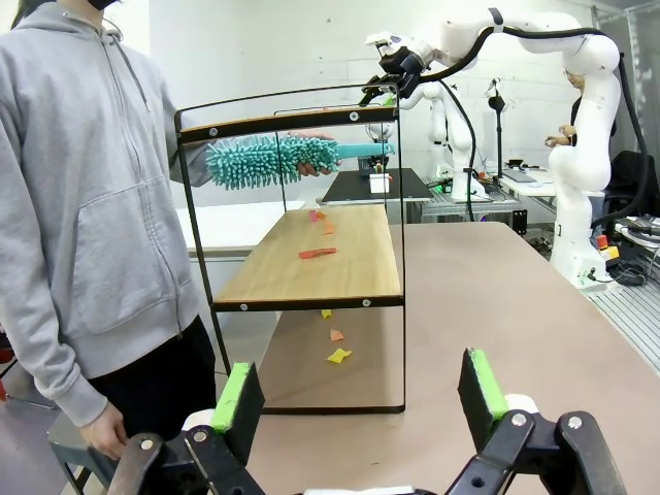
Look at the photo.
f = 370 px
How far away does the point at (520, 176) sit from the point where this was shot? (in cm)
It's roughly 233.4 cm from the lens.

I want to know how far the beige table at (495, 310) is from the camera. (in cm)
Around 60.8 cm.

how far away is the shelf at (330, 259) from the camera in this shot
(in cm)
Around 46.4 cm.

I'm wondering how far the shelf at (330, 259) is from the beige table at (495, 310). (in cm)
That's roughly 33.6 cm.

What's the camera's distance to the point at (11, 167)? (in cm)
Approximately 28.8 cm.

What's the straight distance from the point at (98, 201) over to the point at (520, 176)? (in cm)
Approximately 255.6 cm.

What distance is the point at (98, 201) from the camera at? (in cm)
Looks like 40.0 cm.

